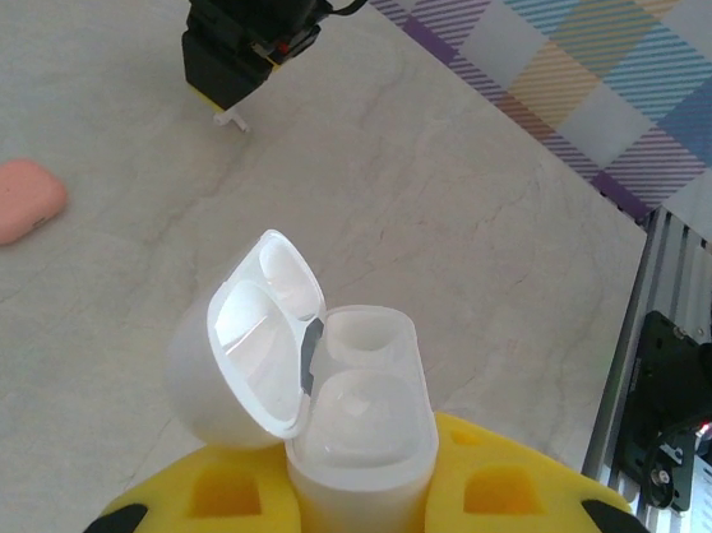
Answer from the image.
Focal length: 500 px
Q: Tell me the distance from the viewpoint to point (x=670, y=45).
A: Approximately 572 millimetres
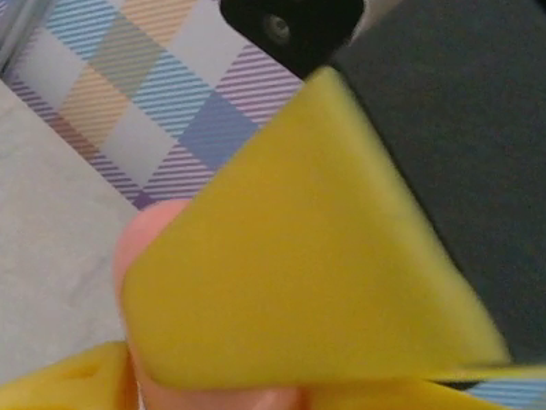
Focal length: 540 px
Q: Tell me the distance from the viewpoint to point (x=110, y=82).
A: Approximately 728 millimetres
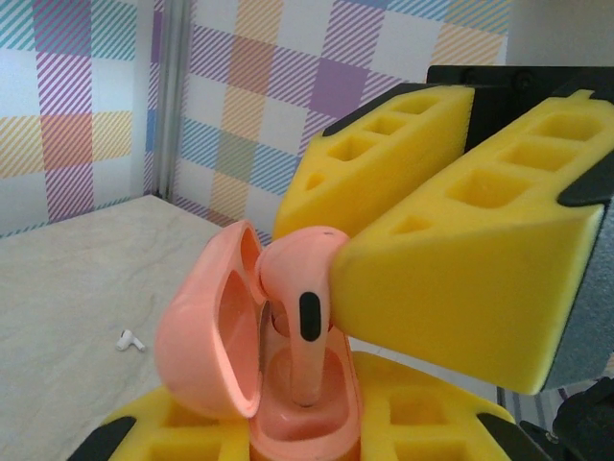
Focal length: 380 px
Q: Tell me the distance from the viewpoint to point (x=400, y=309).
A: Approximately 59 millimetres
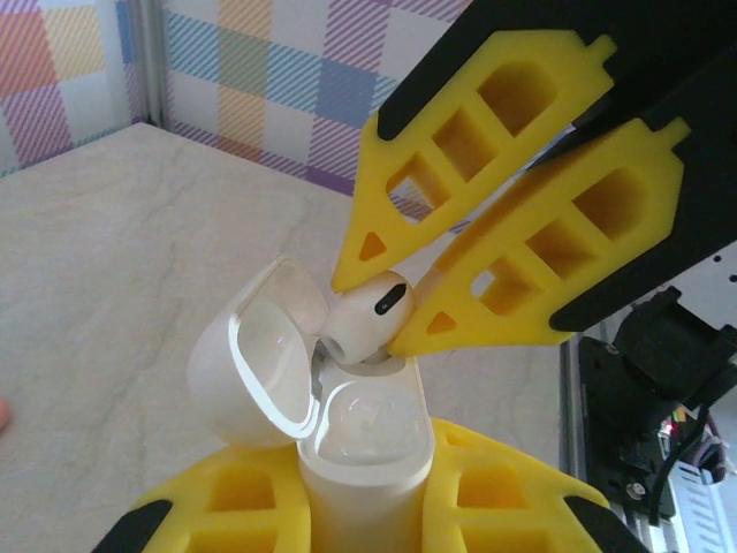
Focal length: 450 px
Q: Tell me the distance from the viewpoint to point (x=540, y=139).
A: Approximately 77 millimetres
